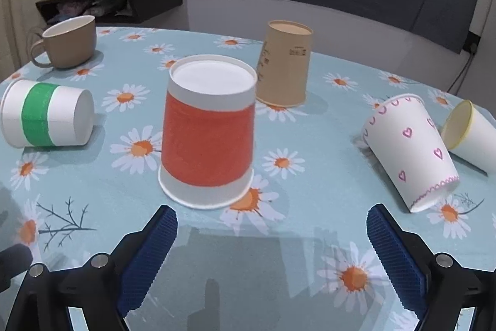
Q1. In a camera frame with z pointing forward, is the z-offset from the red-banded paper cup @ <206, 170> to the brown ceramic mug positive or negative?
A1. positive

Q2. If someone meant to list the red-banded paper cup @ <206, 170> and the yellow-rimmed white cup @ <468, 136> from right to left but mistakenly went left to right, which would they name first, the red-banded paper cup @ <206, 170> or the yellow-rimmed white cup @ <468, 136>?
A2. the red-banded paper cup

Q3. Suppose a depth sensor's output is colored so far things are bright and near things are dark. Which of the heart-print cup @ <401, 134> or the brown ceramic mug shows up darker?
A3. the heart-print cup

Q4. Moving the center of a region of interest from the brown ceramic mug over to the red-banded paper cup @ <206, 170>, is the horizontal move to the left or right?
A4. right

Q5. Which direction, left or right as seen by the camera, moves the brown ceramic mug horizontally farther from the brown paper cup @ <284, 59>?
A5. left

Q6. Does a tool sliding straight from the brown paper cup @ <284, 59> to the heart-print cup @ <401, 134> move toward the image's left edge?
A6. no

